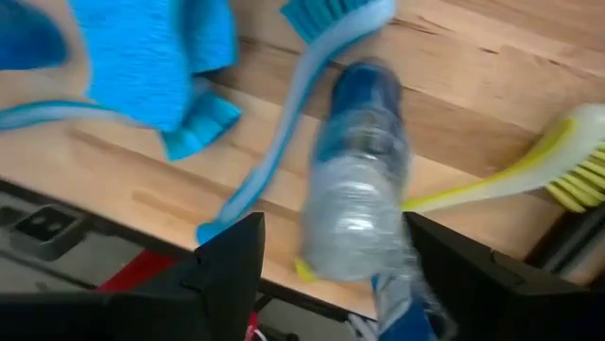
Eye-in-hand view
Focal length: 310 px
- Depth reading at the yellow-green brush @ column 529, row 175? Reply in plain English.
- The camera is 20.4 cm from the yellow-green brush @ column 529, row 175.
- please estimate depth for the spot at pixel column 264, row 84
Reply in plain English.
- Maybe 23.5 cm.
- depth check: the spot at pixel column 383, row 217 vs the blue brush @ column 284, row 133, which is farther
Reply in plain English.
- The blue brush @ column 284, row 133 lies farther out.
- What's the depth to the spot at pixel column 475, row 199? Reply in plain English.
- About 22.8 cm from the camera.
- how far apart the spot at pixel column 430, row 36 and the blue brush @ column 284, row 133
Reply in plain English.
- They're about 12.1 cm apart.
- Tell me the distance from the viewpoint to the spot at pixel column 230, row 234. Reply in plain English.
- The depth is 8.5 cm.
- Does the spot at pixel column 477, row 188 fall at a range of less than 9 cm from the camera?
- no
